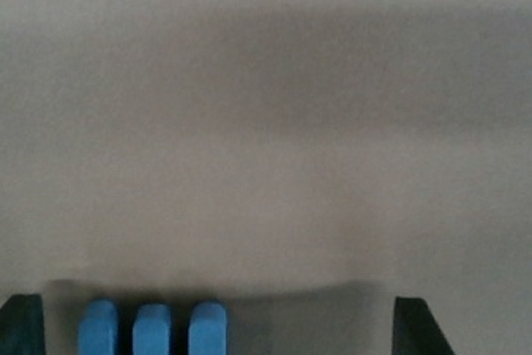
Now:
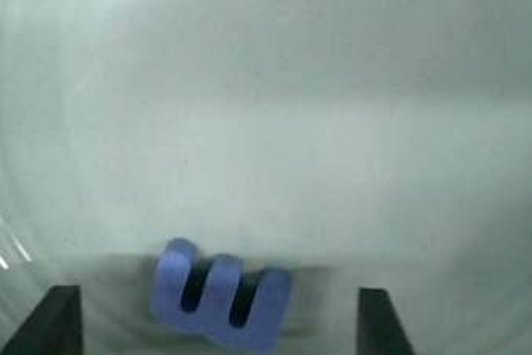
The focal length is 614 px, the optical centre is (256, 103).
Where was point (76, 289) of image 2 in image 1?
on the gripper
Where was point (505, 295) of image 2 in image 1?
out of view
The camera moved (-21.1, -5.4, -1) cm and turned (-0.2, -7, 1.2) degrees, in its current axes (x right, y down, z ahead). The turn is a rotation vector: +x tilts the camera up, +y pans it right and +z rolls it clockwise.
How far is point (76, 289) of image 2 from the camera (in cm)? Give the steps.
In image 1: it moves with the camera, so can't triangulate
Depth by eye ≈ 15.2 cm
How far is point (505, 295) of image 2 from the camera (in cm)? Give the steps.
In image 1: out of view, so can't triangulate
Depth by eye ≈ 15.9 cm
